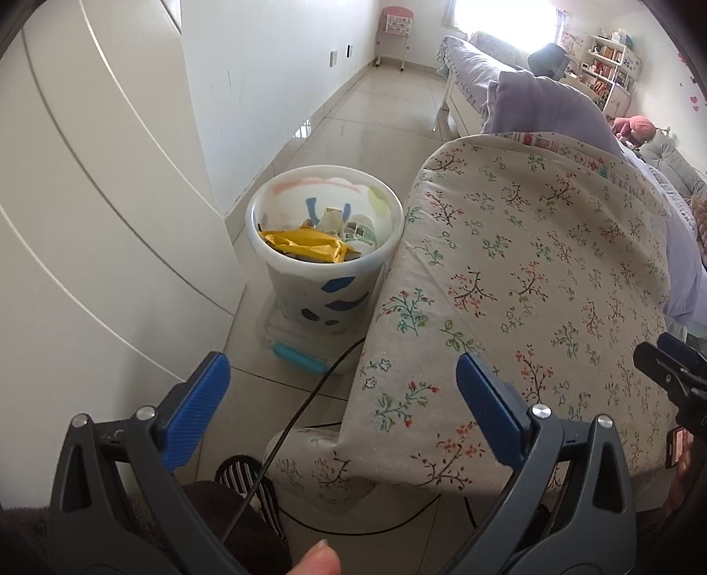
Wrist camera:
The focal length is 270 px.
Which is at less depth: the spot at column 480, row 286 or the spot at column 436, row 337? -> the spot at column 436, row 337
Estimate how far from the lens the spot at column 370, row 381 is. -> 195 millimetres
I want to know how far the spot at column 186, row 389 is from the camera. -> 74 millimetres
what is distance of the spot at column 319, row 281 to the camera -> 287 millimetres
